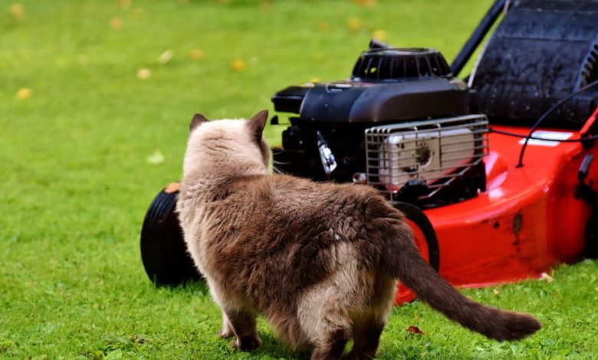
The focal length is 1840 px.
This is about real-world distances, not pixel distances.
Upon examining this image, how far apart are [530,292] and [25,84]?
11.1 m

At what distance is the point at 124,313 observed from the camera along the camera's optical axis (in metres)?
8.00

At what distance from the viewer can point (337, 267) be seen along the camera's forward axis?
6.07m

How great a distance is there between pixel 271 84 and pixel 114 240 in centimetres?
749

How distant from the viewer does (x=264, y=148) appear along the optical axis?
7538mm

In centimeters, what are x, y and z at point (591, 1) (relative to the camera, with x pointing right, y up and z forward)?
(158, 96, 995)

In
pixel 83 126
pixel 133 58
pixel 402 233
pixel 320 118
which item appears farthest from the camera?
pixel 133 58

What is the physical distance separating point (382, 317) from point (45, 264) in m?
3.41

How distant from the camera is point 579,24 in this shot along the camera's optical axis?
9.60m

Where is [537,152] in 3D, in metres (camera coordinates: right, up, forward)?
(1.17, 0.13, 9.02)

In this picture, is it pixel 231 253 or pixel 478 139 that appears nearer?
pixel 231 253

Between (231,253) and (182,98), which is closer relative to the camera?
(231,253)

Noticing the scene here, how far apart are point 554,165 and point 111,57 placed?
11.8 meters

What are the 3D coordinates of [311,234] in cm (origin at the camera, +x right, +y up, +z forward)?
(4, -18, 617)

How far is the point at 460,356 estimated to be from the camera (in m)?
6.70

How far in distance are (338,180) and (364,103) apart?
567mm

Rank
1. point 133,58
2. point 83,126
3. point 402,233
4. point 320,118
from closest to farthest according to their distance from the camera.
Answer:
point 402,233 < point 320,118 < point 83,126 < point 133,58

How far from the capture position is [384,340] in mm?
7061

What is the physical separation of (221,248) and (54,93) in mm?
11639

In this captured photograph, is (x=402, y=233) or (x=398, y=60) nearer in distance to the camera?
(x=402, y=233)

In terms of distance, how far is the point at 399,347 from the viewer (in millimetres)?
6907

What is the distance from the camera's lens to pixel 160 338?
7284 millimetres

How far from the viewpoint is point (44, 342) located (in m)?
7.27
